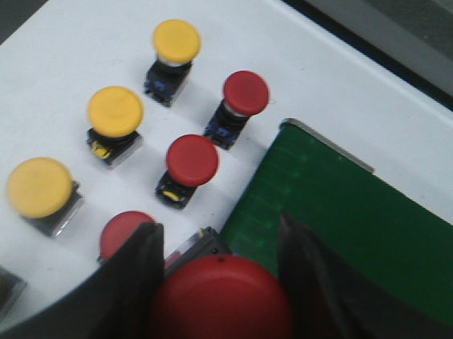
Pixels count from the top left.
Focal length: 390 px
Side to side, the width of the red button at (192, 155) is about 3.6cm.
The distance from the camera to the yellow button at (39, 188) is 24.9cm.
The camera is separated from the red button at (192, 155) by 27.8cm.
